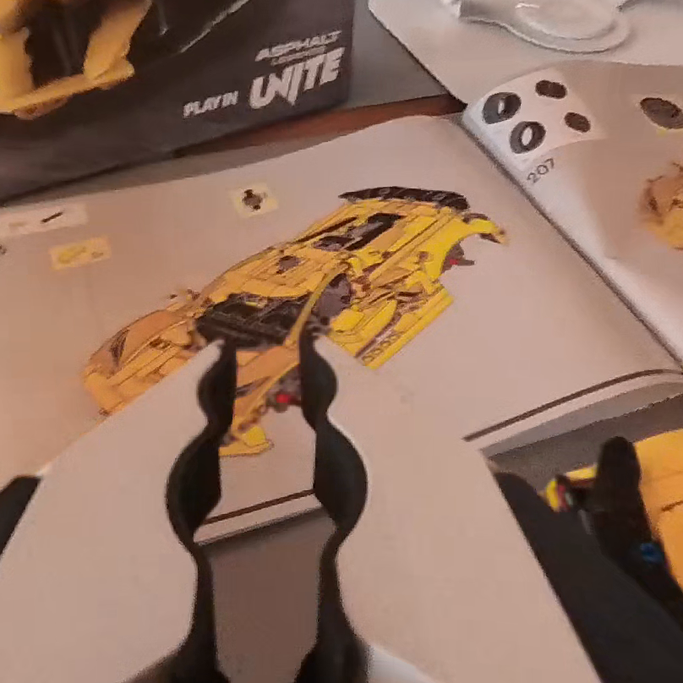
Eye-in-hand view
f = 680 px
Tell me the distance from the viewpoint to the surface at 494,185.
approx. 0.342m
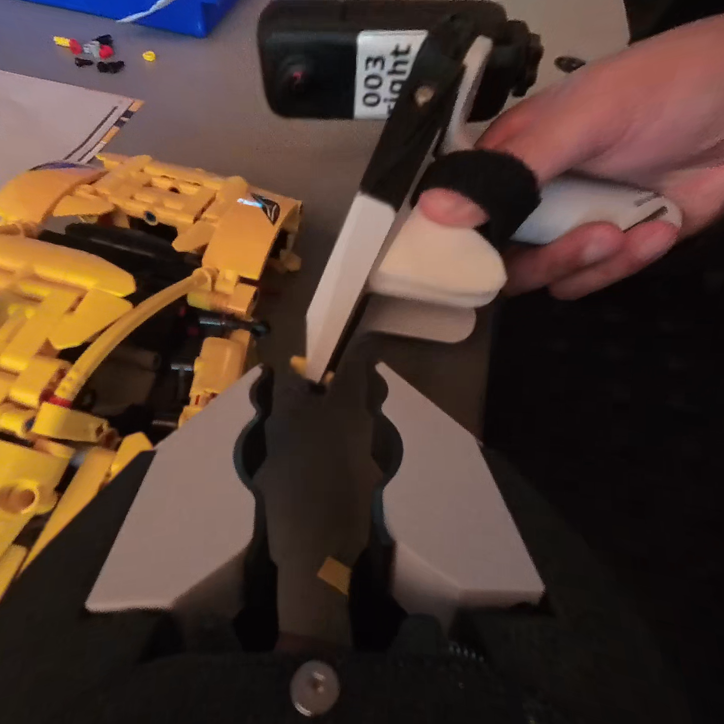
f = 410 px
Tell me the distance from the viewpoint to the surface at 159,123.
approx. 0.292m
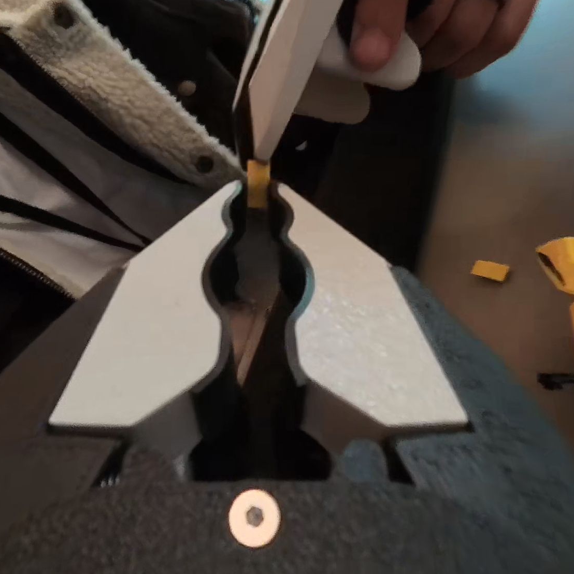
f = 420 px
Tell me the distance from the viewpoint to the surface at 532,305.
approx. 0.198m
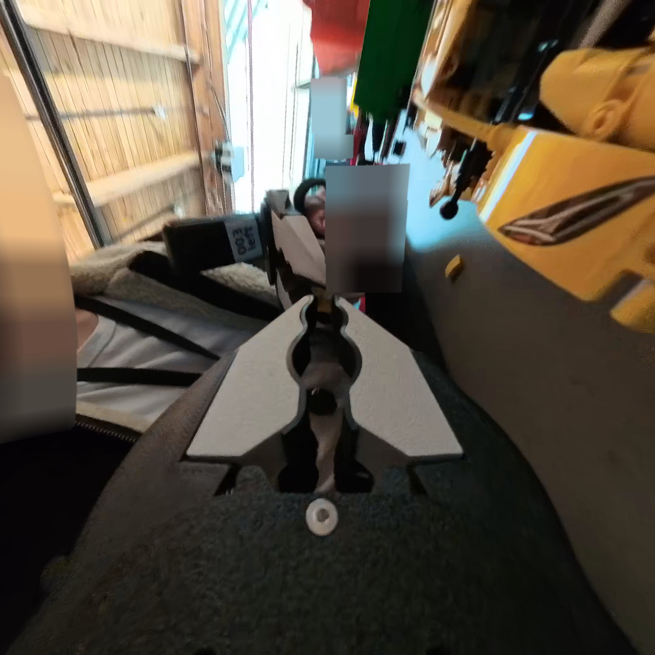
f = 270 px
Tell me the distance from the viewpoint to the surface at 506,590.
approx. 0.041m
